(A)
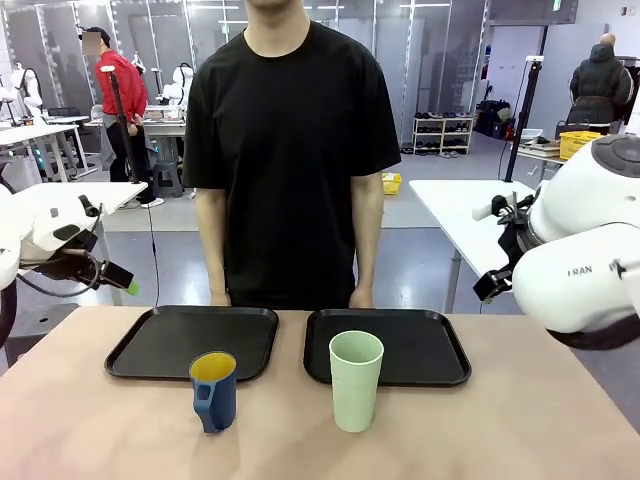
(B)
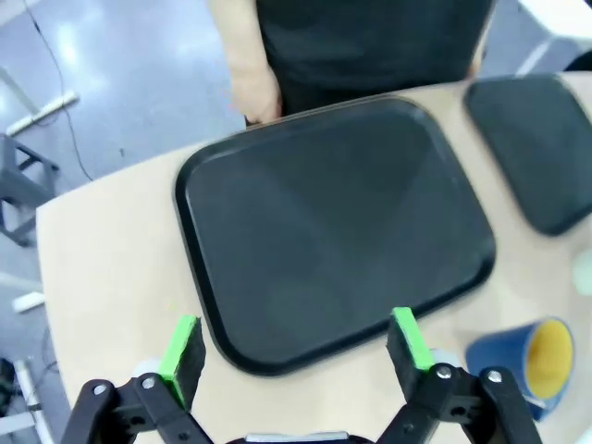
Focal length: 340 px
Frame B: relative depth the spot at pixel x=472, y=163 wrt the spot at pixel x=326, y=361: 10 cm.
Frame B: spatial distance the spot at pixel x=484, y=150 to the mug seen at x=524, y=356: 30 cm.
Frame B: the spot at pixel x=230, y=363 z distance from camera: 30 cm.
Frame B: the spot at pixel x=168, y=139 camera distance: 138 cm.
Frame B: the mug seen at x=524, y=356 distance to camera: 23 cm.
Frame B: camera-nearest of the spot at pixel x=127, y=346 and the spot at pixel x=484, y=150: The spot at pixel x=127, y=346.
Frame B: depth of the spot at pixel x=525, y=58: 174 cm.
